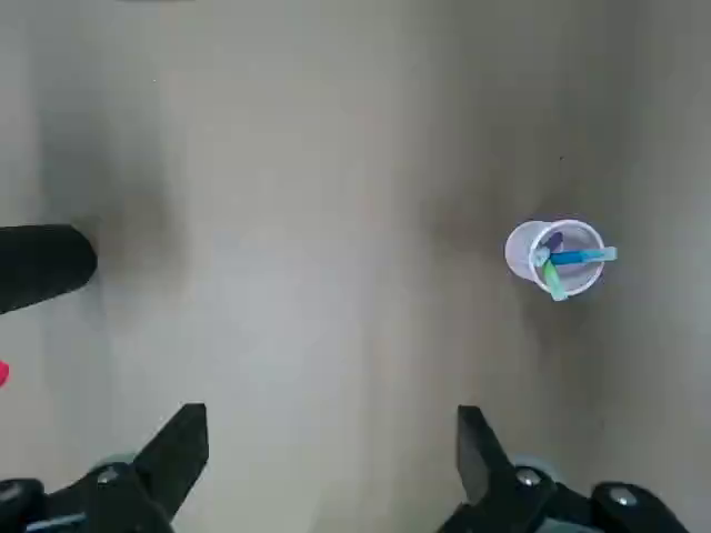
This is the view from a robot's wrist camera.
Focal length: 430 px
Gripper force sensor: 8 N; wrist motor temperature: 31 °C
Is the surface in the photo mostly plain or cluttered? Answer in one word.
Plain
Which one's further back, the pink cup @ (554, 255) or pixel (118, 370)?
pixel (118, 370)
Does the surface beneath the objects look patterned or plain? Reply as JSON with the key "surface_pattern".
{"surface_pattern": "plain"}
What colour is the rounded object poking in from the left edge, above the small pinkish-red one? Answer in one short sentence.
The rounded object is black.
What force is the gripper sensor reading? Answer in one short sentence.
The gripper force sensor reads 8 N.
